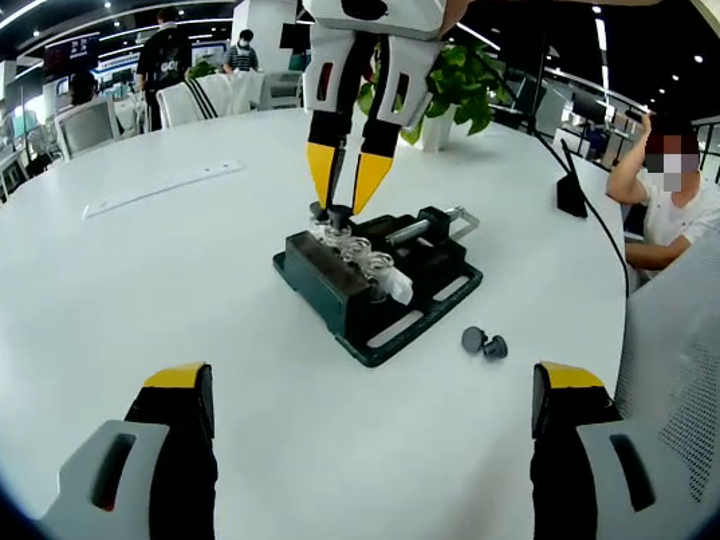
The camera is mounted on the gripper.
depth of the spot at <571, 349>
19.3 cm
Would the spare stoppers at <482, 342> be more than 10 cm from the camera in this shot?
yes
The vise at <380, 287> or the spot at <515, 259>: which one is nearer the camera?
the vise at <380, 287>
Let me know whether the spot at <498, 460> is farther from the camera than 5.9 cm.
yes
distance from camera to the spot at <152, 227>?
27.9 cm
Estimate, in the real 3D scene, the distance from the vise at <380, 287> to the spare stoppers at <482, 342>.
8.6 cm
